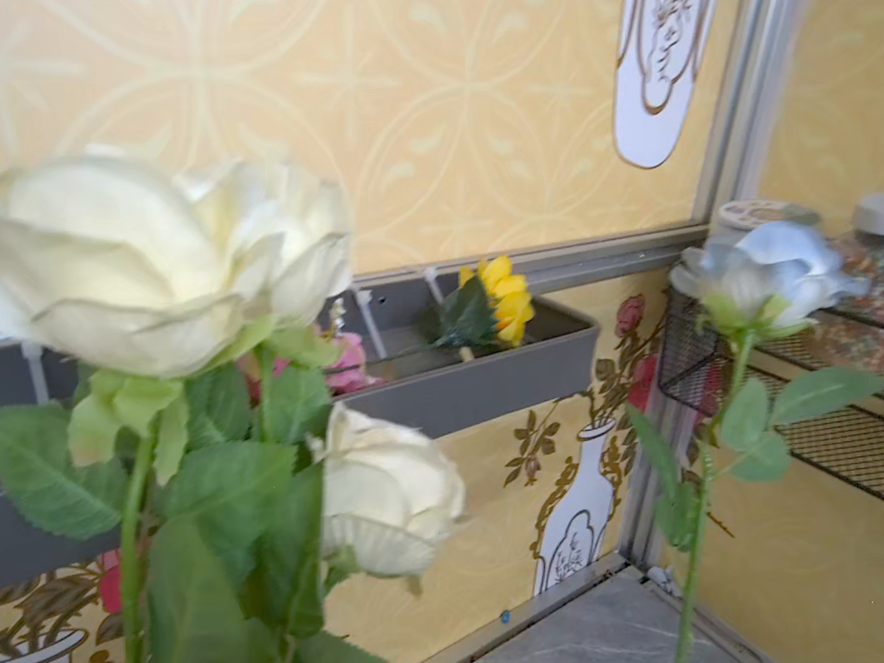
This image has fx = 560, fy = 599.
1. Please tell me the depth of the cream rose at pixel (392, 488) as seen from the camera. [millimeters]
Maybe 201 millimeters.
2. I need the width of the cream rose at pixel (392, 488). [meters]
Roughly 0.055 meters.
